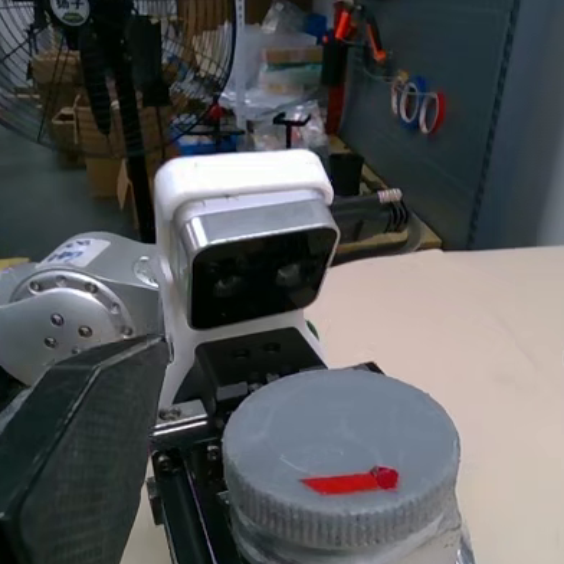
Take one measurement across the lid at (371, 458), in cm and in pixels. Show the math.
True size ≈ 3.9 cm
Edges: (225, 458), (458, 458)
Size in the image = 458 - 225 = 233 px
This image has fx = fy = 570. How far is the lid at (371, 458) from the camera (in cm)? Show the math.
Distance from the camera = focal length × true size / size in the image = 570 × 3.9 / 233 = 9.5 cm
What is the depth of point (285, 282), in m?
0.16
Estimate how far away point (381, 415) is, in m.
0.10
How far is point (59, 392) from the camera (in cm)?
7.1
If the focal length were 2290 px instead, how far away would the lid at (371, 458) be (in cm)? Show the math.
Distance from the camera = focal length × true size / size in the image = 2290 × 3.9 / 233 = 38.3 cm
